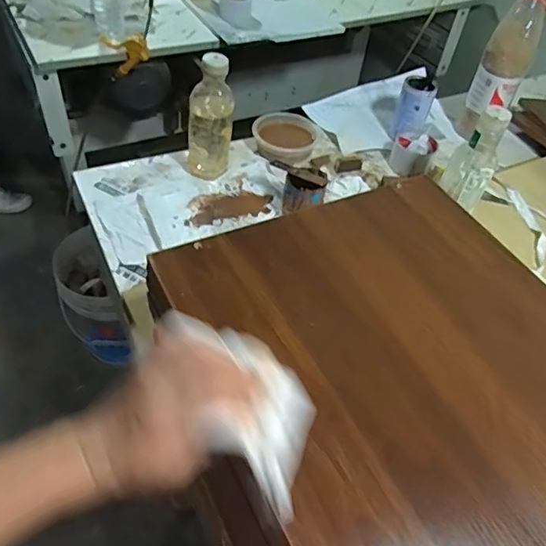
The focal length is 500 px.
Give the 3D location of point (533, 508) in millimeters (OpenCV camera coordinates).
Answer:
(185, 168, 353)

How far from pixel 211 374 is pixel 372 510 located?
0.146 m

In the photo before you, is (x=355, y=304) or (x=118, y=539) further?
(x=118, y=539)

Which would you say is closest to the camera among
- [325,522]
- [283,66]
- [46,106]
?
[325,522]

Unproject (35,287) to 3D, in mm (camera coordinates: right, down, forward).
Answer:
(-800, 48, 1680)

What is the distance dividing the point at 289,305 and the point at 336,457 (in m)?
0.141

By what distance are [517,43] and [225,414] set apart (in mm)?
905

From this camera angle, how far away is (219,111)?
2.582 feet

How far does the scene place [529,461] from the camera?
1.229 ft

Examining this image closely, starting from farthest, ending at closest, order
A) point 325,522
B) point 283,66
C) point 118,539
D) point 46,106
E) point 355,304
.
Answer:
point 283,66 → point 118,539 → point 46,106 → point 355,304 → point 325,522

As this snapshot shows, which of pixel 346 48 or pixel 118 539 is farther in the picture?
pixel 346 48

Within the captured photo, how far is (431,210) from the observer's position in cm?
55.3

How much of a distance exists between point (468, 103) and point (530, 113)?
0.150 m

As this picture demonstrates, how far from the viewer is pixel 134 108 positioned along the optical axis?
1.351m

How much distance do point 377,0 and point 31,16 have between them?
965mm

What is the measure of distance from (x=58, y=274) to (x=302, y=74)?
120.6 cm

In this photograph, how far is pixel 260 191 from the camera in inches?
34.21

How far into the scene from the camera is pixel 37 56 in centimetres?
108.6

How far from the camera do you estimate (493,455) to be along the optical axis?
37.2 cm

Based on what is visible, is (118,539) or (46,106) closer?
(46,106)

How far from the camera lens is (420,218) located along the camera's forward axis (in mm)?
538

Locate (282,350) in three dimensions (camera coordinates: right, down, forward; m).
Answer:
(0.008, 0.064, 0.410)

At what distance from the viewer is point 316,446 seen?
1.195 ft
